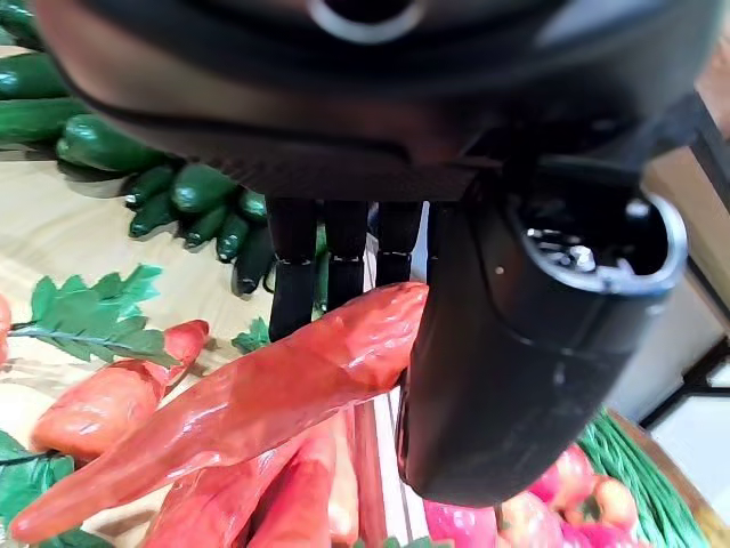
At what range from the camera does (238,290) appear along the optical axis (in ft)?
1.271

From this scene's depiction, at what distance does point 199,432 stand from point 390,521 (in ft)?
0.459

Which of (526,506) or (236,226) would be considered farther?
(236,226)

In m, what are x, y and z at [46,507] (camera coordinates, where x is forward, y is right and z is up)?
(0.100, -0.100, -0.064)

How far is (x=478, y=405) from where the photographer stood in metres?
0.074

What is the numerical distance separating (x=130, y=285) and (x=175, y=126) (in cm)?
28.6

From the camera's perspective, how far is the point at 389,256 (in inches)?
6.17

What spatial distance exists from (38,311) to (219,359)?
0.392ft

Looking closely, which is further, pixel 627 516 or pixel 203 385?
pixel 627 516

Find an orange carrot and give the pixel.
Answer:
(264, 400)

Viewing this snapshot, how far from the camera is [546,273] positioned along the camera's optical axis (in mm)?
54

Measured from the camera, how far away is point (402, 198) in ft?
0.283

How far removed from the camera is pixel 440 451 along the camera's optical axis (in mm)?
87

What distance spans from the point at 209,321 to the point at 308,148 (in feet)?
1.023

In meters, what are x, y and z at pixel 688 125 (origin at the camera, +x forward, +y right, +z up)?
(0.056, 0.050, 0.027)

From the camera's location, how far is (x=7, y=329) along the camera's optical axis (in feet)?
0.602

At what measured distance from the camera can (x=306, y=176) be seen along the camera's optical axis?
7.3cm

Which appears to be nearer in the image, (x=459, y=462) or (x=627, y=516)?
(x=459, y=462)
